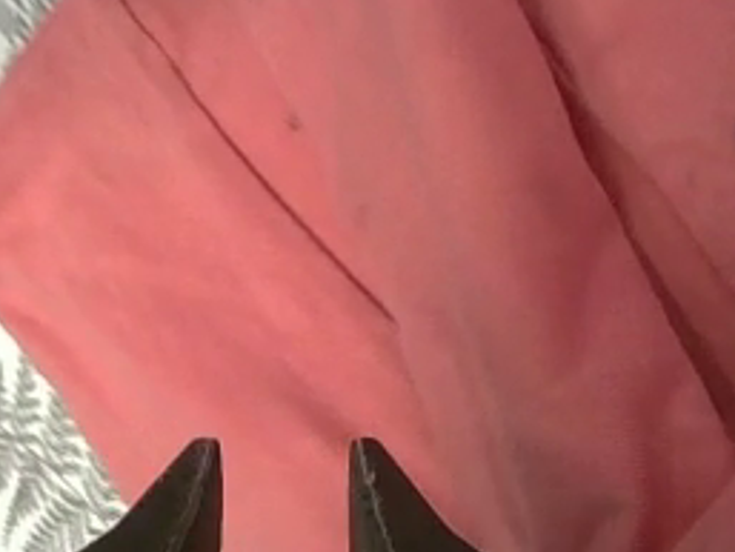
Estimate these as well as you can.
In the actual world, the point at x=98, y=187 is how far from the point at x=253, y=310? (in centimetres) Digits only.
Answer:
6
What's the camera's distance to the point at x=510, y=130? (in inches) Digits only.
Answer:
7
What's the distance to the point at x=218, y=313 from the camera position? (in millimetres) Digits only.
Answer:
257
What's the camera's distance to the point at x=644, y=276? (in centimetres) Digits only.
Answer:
18
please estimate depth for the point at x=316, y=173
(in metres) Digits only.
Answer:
0.24
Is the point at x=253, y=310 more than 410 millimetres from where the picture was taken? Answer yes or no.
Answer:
No.
